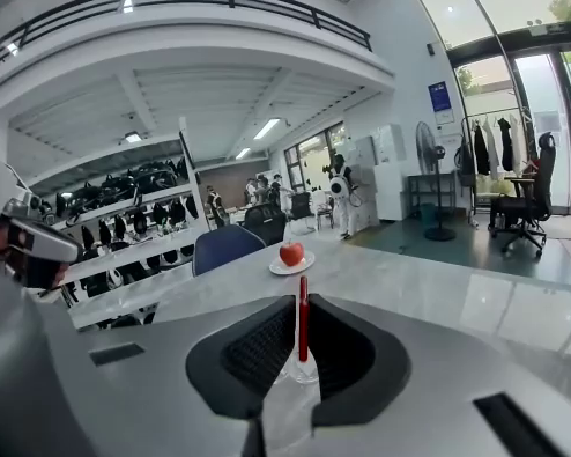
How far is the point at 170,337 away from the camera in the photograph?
1.120ft

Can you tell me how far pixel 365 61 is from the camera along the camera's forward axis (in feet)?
5.614

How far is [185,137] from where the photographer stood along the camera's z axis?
3.764ft

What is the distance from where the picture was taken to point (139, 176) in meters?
1.077

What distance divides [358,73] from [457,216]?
2566 millimetres

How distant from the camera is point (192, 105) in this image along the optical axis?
7.413ft

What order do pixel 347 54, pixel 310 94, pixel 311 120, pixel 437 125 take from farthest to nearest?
pixel 311 120 → pixel 310 94 → pixel 437 125 → pixel 347 54

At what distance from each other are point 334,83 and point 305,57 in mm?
1289

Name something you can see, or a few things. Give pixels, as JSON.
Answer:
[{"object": "clear cup", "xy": [301, 368]}, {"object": "stick", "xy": [303, 318]}]

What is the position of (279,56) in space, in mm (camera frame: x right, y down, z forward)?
(-104, -1733, 1302)

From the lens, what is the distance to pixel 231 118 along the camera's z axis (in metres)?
3.099

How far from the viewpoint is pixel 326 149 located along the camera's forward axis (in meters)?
4.264

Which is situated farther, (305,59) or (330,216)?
(330,216)

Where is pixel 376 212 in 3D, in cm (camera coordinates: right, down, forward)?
(163.0, -27.1, 290.2)

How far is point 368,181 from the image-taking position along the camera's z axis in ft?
9.382

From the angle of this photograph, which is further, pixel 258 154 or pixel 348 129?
pixel 258 154

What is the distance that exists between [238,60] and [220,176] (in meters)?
3.610

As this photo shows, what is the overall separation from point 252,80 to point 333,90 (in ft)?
5.095
